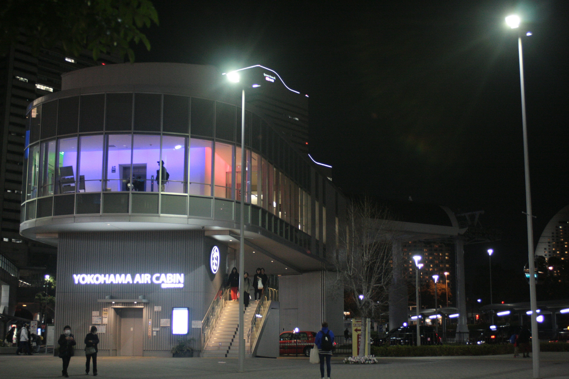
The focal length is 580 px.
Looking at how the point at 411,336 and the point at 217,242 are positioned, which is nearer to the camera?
the point at 217,242

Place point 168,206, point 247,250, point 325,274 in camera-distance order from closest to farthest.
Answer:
1. point 168,206
2. point 247,250
3. point 325,274

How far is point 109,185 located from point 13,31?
20880 mm

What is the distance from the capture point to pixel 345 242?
37656 millimetres

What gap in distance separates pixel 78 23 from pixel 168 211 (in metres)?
20.5

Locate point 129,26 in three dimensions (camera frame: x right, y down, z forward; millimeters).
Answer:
(-1876, -1967, 6977)

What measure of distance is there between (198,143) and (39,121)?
8.00 meters

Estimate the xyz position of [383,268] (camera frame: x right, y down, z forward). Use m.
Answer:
(5.94, 4.76, 34.75)

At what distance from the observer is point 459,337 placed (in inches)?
1583

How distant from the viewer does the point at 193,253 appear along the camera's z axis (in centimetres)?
2842

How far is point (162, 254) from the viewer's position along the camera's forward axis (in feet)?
93.7

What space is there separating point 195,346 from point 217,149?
958 centimetres

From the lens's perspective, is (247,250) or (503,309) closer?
(247,250)

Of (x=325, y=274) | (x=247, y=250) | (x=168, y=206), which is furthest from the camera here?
(x=325, y=274)

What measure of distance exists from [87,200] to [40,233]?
4747 mm

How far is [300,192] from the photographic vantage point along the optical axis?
134 feet

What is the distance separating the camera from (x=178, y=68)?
2958cm

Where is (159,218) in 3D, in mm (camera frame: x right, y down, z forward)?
(-5753, 1330, 26531)

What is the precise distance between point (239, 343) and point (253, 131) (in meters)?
14.0

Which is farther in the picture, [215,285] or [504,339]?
[504,339]

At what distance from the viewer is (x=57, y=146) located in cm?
2769

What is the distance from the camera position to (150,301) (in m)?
28.2

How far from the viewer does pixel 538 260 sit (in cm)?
7394
